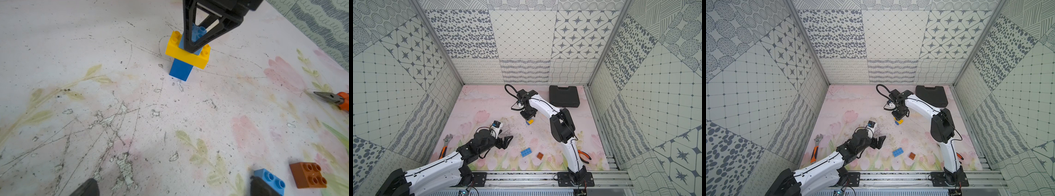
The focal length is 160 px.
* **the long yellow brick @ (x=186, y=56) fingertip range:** 17.4 cm
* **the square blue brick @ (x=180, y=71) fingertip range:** 18.8 cm
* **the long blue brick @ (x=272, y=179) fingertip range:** 17.0 cm
